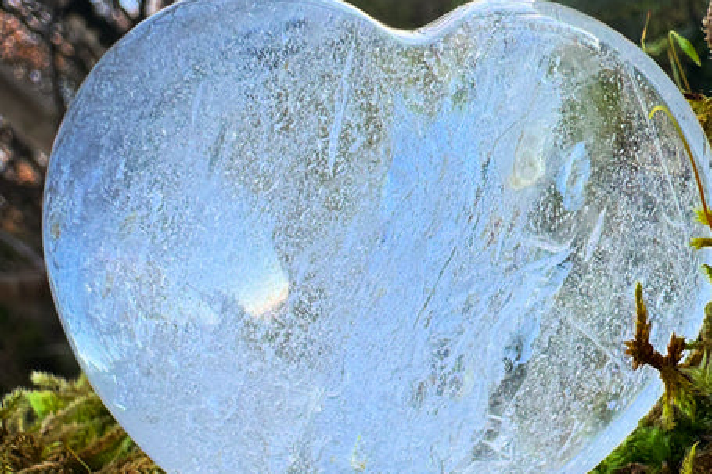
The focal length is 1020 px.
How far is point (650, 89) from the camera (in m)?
0.095
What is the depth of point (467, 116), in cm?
9.4
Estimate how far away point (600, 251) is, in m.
0.094
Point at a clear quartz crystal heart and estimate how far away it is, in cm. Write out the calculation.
Position in the image: (373, 258)
Endpoints: (49, 258), (711, 254)
Apparent size = √((711 - 49)² + (258 - 254)²) = 662 px
Real size ≈ 6.1 cm
Depth = focal length × real size / apparent size = 1020 × 6.1 / 662 = 9.4 cm
